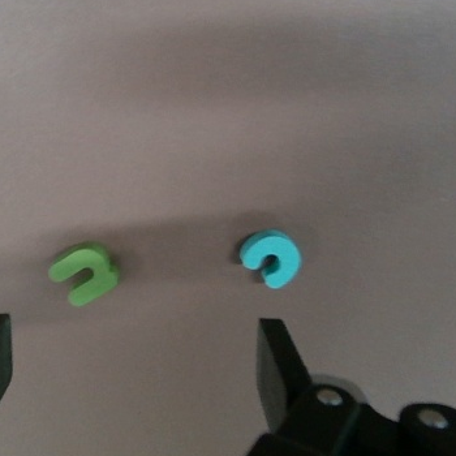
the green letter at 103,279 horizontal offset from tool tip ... left: 0.7 in
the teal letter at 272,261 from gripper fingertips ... 3.6 in
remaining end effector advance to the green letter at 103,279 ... 2.2 in
